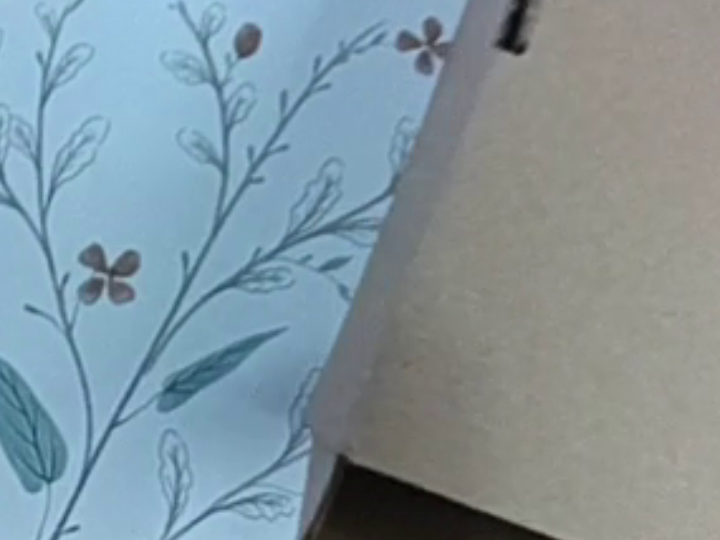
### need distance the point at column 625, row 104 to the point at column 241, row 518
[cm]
10.9

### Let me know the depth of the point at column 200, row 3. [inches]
7.0

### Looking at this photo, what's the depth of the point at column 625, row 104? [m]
0.119

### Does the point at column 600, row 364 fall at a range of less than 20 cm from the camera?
Yes

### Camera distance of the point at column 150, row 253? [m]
0.172

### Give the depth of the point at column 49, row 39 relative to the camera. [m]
0.174

